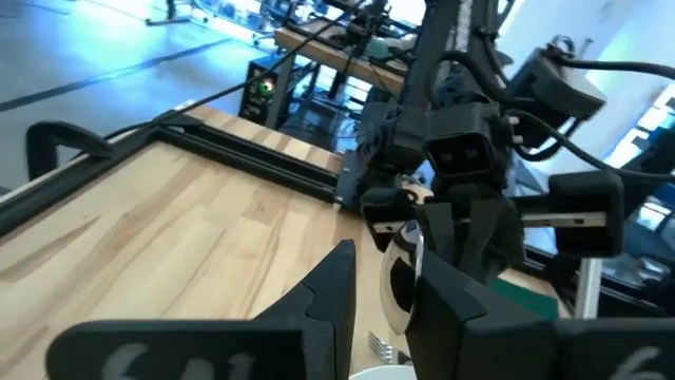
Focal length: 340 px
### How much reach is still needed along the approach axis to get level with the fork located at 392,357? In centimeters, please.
Approx. 19.0 centimeters.

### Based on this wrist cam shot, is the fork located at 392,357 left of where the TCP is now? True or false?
False.

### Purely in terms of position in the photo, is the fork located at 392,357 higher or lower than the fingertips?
Lower.

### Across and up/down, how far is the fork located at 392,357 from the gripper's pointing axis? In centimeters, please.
4.5 centimeters right, then 23.7 centimeters down.

